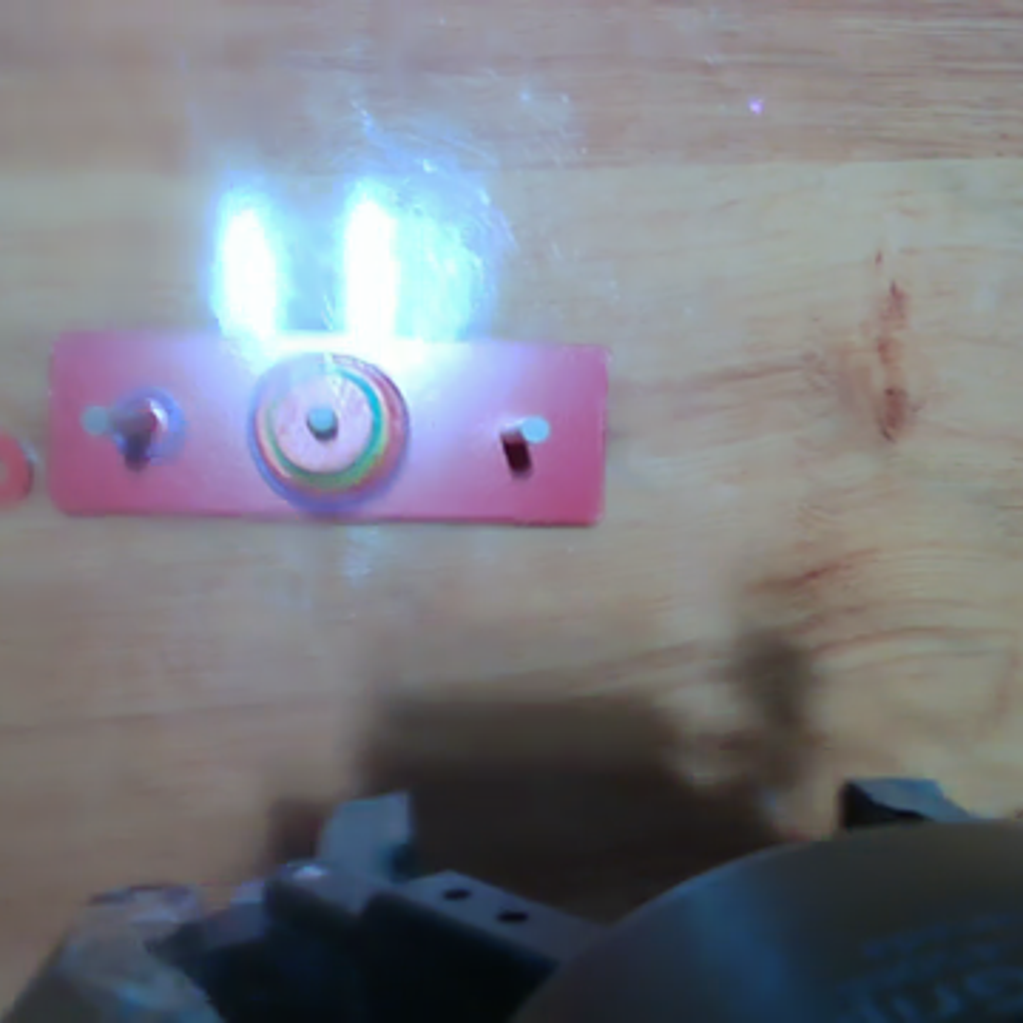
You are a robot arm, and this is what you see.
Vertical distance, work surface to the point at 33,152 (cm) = 0.0
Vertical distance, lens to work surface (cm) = 42.4
